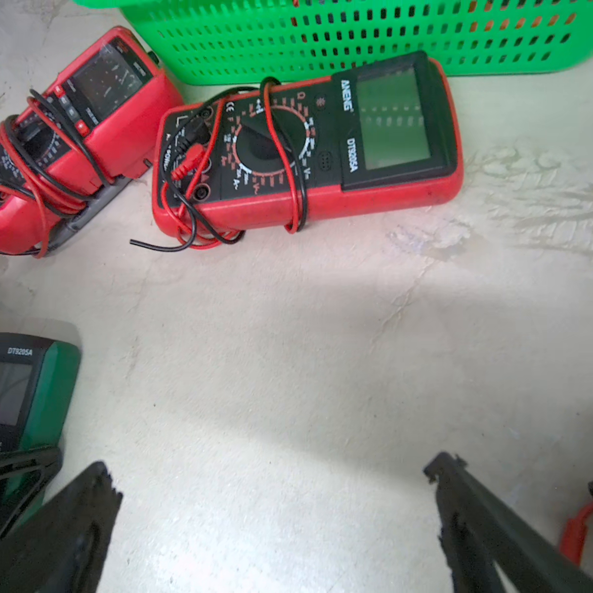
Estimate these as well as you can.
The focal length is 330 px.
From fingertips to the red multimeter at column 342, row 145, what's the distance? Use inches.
roughly 6.7 in
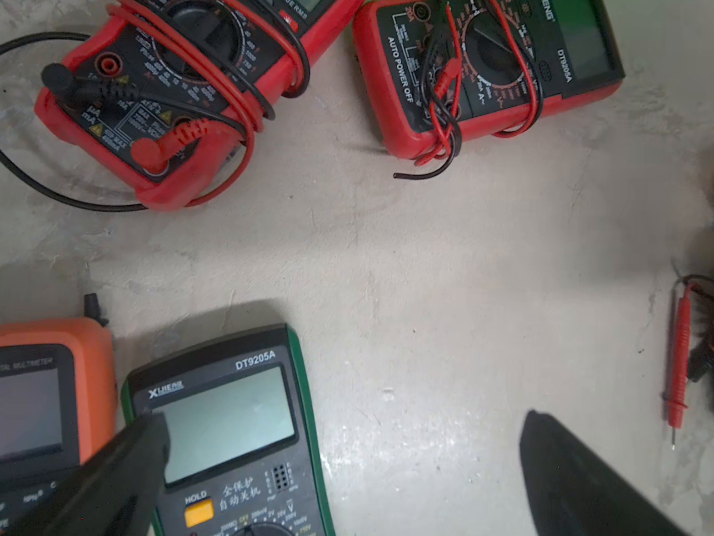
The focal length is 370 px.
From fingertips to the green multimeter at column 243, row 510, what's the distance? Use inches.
roughly 4.8 in
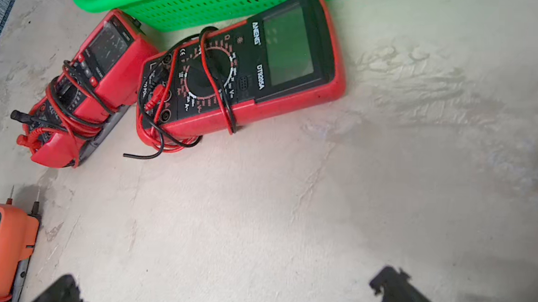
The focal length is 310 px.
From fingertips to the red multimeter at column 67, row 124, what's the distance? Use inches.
roughly 11.3 in
